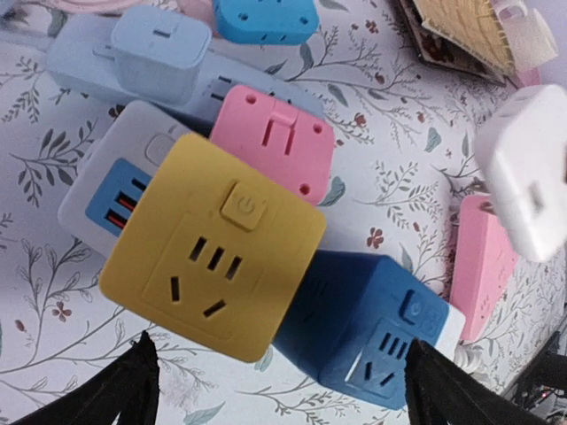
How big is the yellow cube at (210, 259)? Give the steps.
Physical span ≈ 5.8 cm
Opposite edges: (172, 332), (258, 171)
Span in the image = √((258 - 172)² + (332 - 171)²) = 183 px
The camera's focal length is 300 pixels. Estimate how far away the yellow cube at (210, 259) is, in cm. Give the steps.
Distance = focal length · physical span / span in the image = 300 · 5.8 / 183 = 9.5 cm
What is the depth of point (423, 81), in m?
0.267
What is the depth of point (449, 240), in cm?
25.9
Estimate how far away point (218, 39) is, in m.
0.188
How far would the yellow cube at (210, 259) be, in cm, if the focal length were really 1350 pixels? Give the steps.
Distance = focal length · physical span / span in the image = 1350 · 5.8 / 183 = 42.8 cm
